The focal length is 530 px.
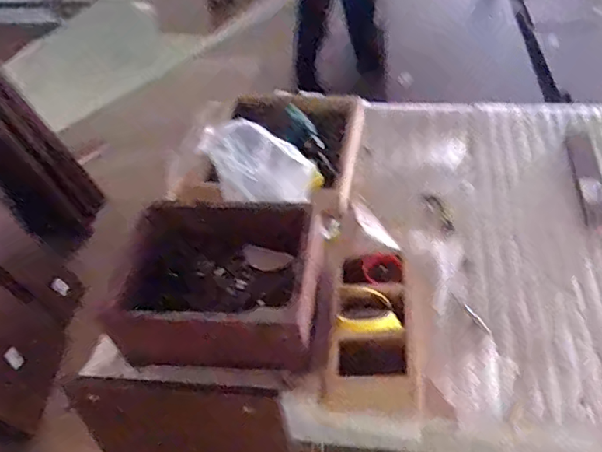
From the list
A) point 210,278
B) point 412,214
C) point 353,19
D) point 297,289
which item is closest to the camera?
point 297,289

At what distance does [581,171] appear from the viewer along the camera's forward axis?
1134 millimetres

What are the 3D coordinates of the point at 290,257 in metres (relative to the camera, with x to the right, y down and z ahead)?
(-0.014, 0.062, 0.991)

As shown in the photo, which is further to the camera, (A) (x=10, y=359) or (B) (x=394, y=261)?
(A) (x=10, y=359)

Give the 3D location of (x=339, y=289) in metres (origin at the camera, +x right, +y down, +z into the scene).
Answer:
(0.072, 0.113, 0.911)

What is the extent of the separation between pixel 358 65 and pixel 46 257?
1711 millimetres

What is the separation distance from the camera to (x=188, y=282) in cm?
97.4

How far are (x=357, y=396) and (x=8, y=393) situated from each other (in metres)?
1.272

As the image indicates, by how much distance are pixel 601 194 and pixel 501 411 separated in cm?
56.7

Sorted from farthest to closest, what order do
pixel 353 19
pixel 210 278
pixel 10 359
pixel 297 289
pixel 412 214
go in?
pixel 353 19 → pixel 10 359 → pixel 412 214 → pixel 210 278 → pixel 297 289

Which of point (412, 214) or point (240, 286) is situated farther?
point (412, 214)

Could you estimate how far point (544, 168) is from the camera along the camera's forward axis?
1.166 metres

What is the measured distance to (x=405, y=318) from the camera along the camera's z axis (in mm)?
870

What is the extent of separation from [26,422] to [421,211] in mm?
1338

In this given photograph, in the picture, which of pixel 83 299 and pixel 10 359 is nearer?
pixel 10 359

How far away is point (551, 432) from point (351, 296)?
1.280 ft

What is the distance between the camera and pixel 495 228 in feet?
3.528

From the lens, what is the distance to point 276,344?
848 mm

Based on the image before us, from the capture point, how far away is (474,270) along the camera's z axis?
1007 mm

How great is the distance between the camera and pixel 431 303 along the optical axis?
36.59 inches

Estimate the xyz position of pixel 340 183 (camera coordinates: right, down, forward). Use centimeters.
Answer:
(9.0, -8.8, 112.9)

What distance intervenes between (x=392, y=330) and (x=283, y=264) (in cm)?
25.5

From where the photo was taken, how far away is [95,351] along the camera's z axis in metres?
0.942
